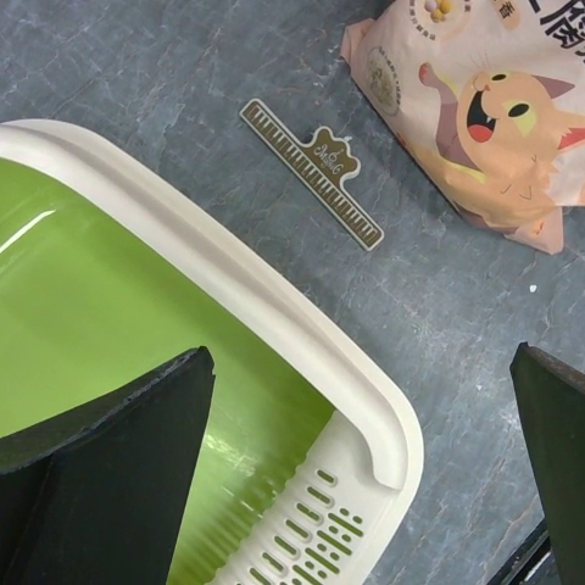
Moving straight along its axis, the tool tip reaches the level of the litter box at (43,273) after 6.9 in.
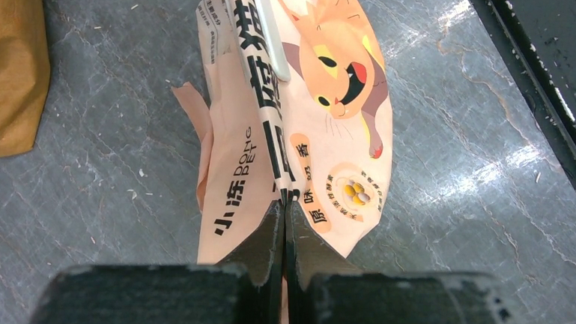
Moving straight along its axis, the tool tip reaches the level of the bag at (8,61) after 7.0 in.
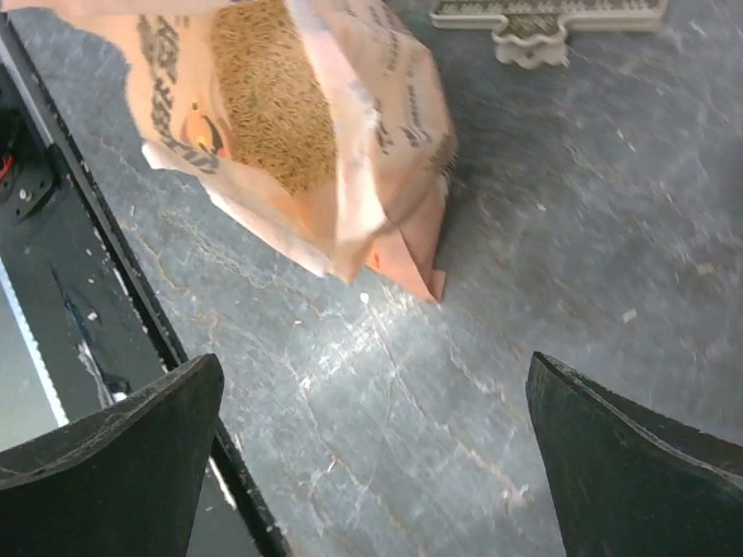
Moving straight along its axis, the tool tip reaches the level of the bag at (286,101) after 5.0 in.
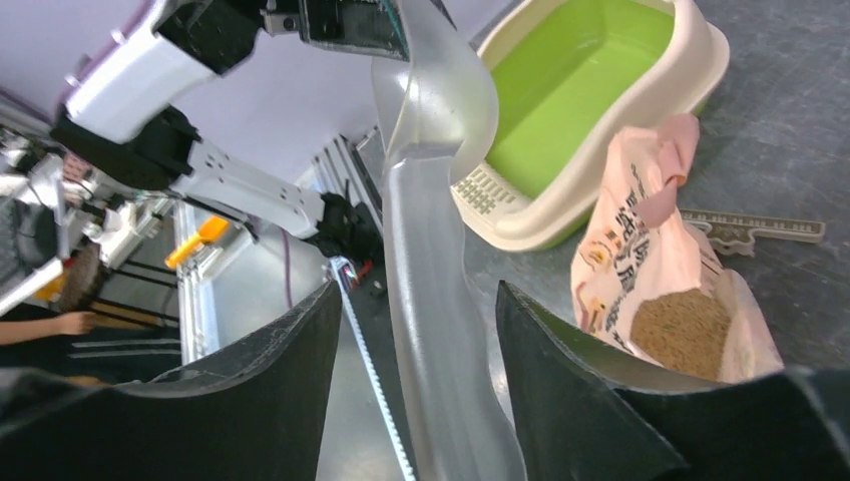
Moving straight along its axis, the tool tip reaches the level of the translucent scoop after 2.3 in.
